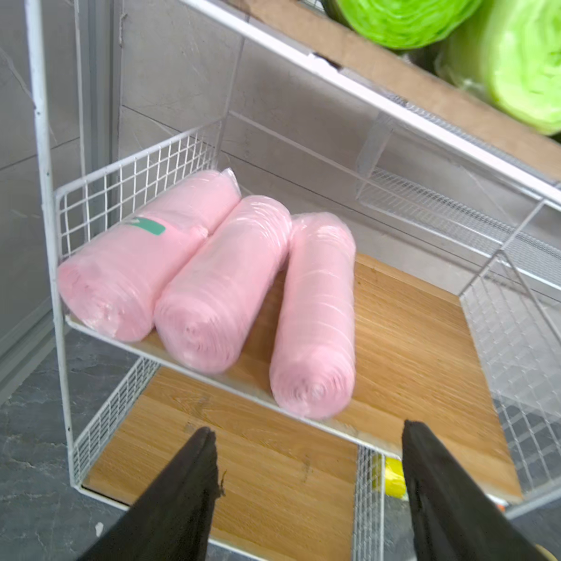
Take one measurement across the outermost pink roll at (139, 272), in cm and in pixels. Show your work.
Real span: about 13.4 cm
Opposite edges: (78, 318), (239, 197)
Span in pixels = sqrt((239 - 78)^2 + (318 - 197)^2) = 201 px
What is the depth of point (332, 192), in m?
0.488
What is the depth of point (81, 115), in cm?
41.5
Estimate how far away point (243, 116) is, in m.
0.435
